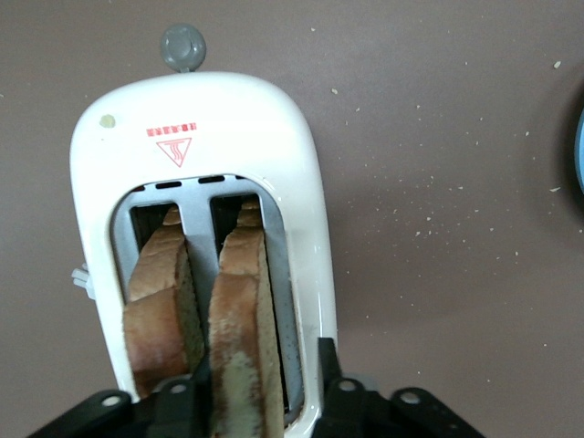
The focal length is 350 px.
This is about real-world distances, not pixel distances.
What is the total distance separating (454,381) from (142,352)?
0.352 meters

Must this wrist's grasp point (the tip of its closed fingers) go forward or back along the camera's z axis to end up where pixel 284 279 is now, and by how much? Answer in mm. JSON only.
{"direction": "forward", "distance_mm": 23}

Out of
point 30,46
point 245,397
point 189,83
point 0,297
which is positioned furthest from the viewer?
point 0,297

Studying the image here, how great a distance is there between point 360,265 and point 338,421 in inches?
10.37

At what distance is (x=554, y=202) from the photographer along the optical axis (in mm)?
333

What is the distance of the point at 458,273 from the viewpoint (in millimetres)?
349

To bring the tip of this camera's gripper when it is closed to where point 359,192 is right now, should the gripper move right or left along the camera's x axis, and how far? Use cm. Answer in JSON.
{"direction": "right", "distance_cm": 7.1}

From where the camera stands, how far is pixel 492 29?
305 mm

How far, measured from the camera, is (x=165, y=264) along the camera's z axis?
0.154 m

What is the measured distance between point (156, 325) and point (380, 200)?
0.816 feet

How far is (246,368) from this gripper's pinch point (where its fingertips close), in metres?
0.035

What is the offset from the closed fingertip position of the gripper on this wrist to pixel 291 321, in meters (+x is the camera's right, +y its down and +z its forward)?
(0.009, -0.009, 0.027)

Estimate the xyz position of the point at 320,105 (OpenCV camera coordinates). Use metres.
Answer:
(0.024, -0.107, 0.320)

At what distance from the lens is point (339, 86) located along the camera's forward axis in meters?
0.317

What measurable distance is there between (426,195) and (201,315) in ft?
0.786

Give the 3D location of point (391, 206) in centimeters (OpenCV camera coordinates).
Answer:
(9.3, -1.5, 33.8)

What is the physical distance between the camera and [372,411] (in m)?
0.107

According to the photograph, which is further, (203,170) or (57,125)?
(57,125)

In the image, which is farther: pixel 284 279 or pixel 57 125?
pixel 57 125

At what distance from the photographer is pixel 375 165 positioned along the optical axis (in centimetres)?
33.0

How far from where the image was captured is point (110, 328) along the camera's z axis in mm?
186

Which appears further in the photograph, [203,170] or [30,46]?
[30,46]

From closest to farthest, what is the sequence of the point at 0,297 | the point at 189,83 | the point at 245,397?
the point at 245,397, the point at 189,83, the point at 0,297

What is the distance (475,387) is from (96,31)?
510 millimetres

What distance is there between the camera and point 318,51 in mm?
311

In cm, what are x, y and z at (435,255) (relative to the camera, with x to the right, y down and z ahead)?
(13.8, 3.2, 34.6)

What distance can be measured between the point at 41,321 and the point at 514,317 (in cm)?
48.9
